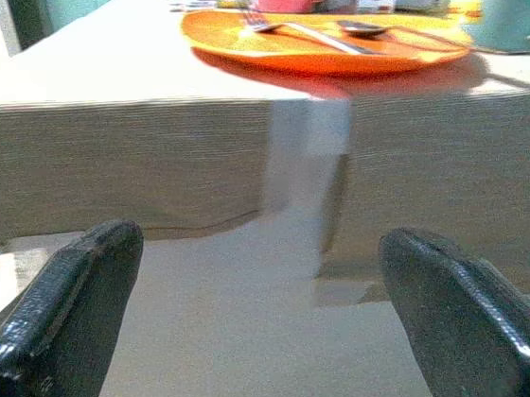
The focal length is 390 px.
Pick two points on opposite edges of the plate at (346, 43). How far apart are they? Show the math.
Real span ≈ 19.0 cm
Edges: (187, 40), (454, 46)
Span in the image = √((454 − 187)² + (46 − 40)²) = 267 px
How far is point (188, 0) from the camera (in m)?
0.55
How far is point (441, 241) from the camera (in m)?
0.08
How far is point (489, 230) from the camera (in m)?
0.30
